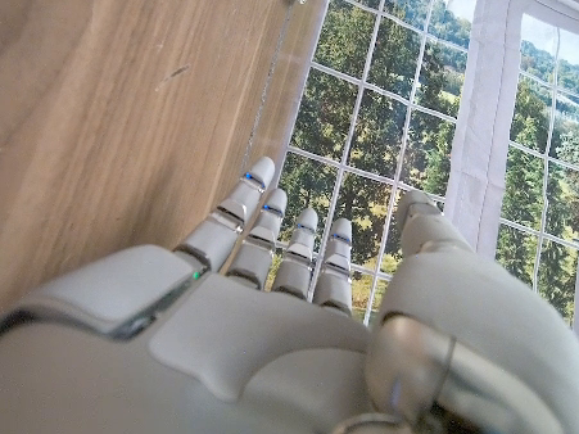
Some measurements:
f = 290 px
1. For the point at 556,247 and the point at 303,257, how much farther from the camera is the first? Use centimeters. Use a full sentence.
The depth offset of the point at 556,247 relative to the point at 303,257 is 50.9 cm.
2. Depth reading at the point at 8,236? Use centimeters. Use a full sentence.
The camera sees the point at 8,236 at a depth of 10.6 cm.
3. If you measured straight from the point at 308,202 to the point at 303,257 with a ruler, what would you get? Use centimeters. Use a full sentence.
A string stretched from the point at 308,202 to the point at 303,257 would measure 49.3 cm.
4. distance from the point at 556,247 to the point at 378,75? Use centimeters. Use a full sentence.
The Euclidean distance from the point at 556,247 to the point at 378,75 measures 59.2 cm.
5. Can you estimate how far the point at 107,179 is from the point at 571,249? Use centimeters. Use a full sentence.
Taking depth into account, the point at 571,249 and the point at 107,179 are 95.0 cm apart.
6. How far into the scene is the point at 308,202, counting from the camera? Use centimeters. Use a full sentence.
The camera sees the point at 308,202 at a depth of 63.8 cm.
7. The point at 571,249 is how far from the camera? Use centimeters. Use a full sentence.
The camera sees the point at 571,249 at a depth of 65.9 cm.
